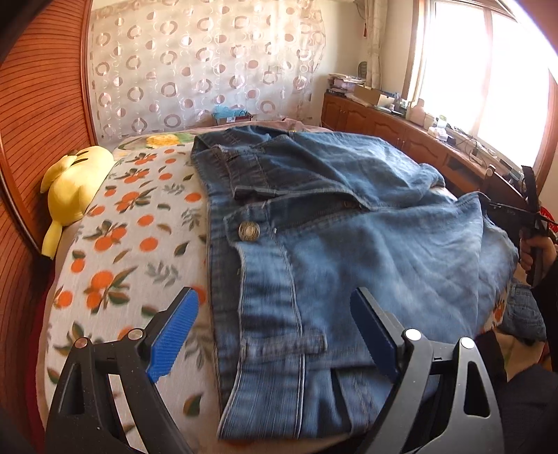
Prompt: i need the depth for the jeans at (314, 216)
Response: 21.1 cm

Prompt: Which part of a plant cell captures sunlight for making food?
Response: the chloroplast

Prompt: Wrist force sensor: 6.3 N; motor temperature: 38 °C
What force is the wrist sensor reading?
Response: The wrist force sensor reads 6.3 N.

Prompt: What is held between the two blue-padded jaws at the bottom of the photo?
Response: nothing

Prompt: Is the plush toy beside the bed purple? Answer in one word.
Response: No

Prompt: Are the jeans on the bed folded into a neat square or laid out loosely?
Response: laid out loosely

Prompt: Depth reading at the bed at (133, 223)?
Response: 20.0 cm

